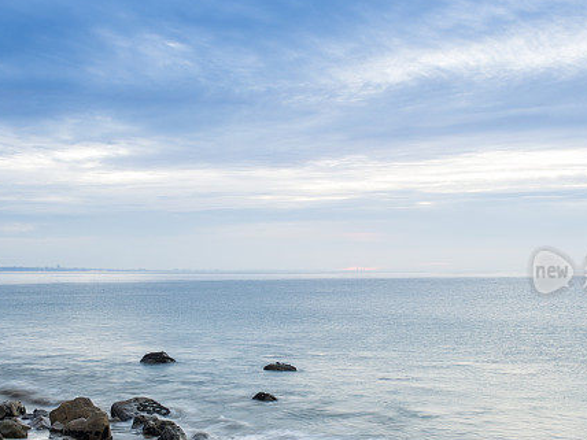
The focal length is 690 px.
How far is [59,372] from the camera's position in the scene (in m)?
42.8

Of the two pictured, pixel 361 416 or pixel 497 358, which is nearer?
pixel 361 416

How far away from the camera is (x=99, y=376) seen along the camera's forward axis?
41565mm

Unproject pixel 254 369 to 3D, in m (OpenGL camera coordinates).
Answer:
(-2.53, -9.75, -43.89)

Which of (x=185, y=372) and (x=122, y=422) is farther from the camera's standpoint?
(x=185, y=372)

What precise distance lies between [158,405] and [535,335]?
47.8 m

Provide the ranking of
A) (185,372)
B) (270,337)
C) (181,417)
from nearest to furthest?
(181,417) < (185,372) < (270,337)

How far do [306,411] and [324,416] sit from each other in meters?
1.15

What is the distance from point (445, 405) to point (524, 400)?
4.31 m

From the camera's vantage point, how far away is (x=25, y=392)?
35691 mm

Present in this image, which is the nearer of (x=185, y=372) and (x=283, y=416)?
(x=283, y=416)

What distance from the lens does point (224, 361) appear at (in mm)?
48540

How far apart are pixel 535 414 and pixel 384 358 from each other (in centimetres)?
2019

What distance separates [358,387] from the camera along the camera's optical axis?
3749cm

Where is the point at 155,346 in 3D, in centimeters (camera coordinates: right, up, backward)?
(-1170, -1081, -5765)

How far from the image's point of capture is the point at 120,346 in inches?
2268

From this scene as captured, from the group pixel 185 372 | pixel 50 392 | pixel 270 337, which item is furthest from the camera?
pixel 270 337

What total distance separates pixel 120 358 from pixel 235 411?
21.3m

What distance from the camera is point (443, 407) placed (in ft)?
103

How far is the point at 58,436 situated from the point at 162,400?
375 inches

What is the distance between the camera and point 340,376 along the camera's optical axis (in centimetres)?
4165

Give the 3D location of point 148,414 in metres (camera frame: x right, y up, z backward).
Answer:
(-6.21, -8.40, -28.94)

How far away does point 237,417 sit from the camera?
29663mm
